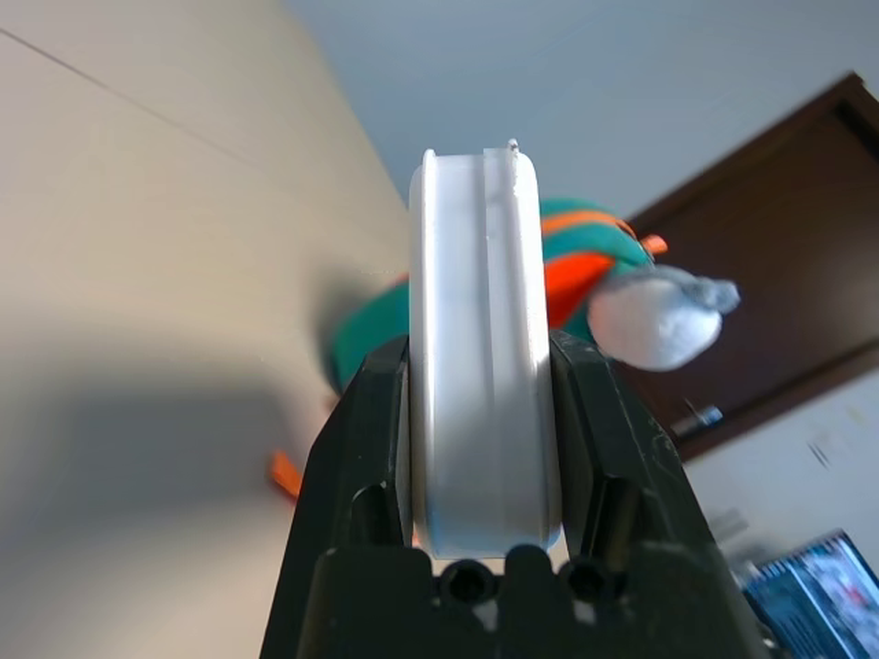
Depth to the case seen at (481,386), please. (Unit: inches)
4.3 inches
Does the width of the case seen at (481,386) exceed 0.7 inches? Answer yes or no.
yes
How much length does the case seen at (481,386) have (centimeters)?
8.6 centimeters
